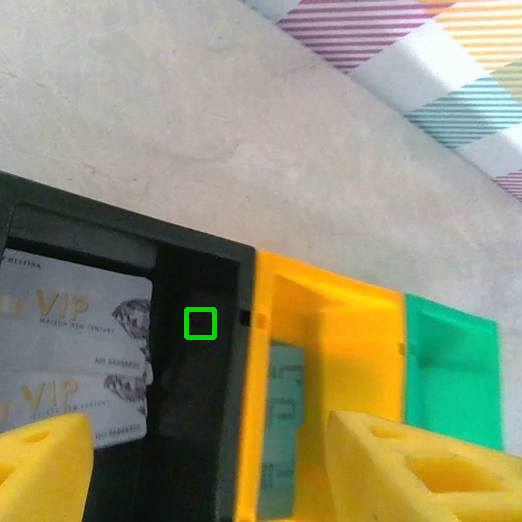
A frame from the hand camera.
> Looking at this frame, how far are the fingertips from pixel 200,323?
126 millimeters
